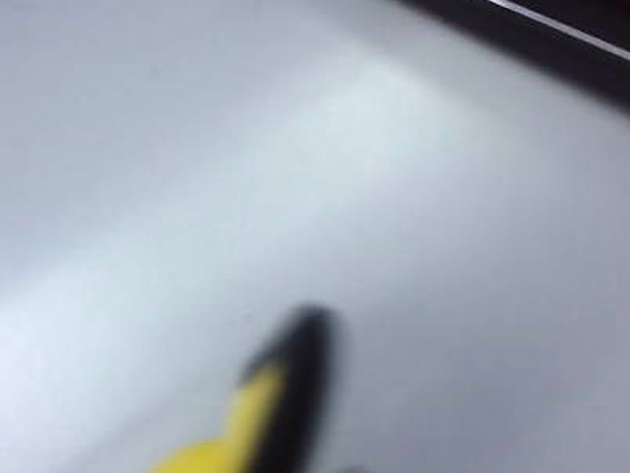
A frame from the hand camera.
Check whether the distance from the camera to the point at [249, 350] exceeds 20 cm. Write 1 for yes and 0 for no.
0

